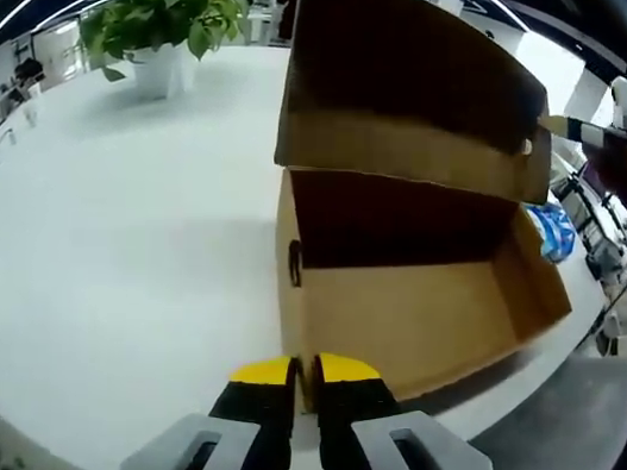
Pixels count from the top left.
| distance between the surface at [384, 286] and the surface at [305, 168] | 132 mm |
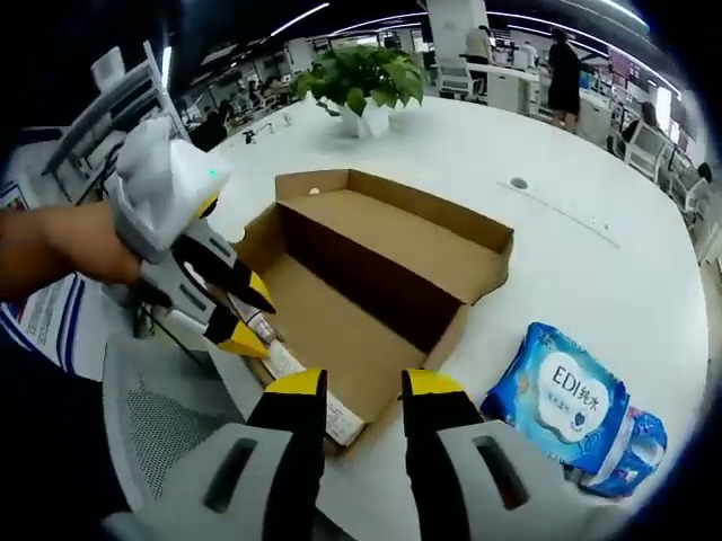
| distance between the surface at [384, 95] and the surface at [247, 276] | 545 mm |
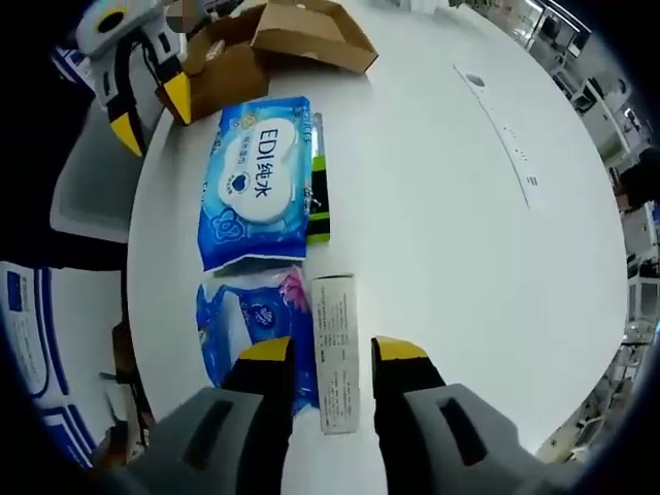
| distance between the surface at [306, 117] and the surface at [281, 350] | 199 mm |
